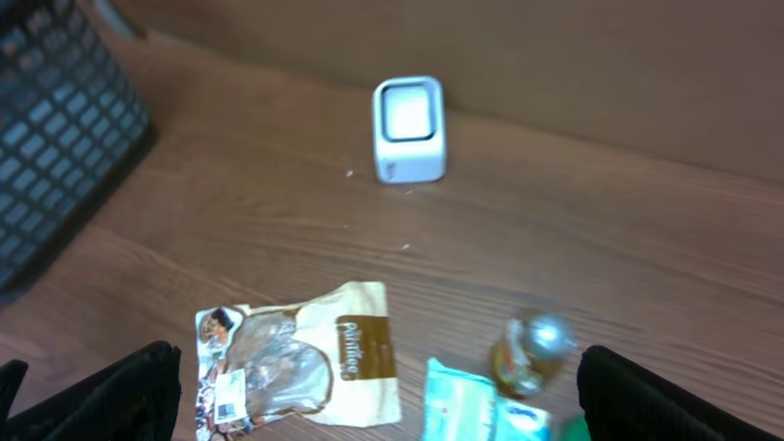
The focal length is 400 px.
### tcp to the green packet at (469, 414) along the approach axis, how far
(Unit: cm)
20.3

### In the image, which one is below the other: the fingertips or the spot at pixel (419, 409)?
the spot at pixel (419, 409)

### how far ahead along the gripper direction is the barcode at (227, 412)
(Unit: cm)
21.7

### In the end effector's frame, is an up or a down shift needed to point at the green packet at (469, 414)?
down

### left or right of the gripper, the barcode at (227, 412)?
left

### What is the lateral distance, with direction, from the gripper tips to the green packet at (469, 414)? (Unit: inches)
right by 3.1

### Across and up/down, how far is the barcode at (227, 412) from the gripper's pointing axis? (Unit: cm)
left by 16.9, then down by 28.3

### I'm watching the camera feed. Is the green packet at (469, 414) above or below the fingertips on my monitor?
below

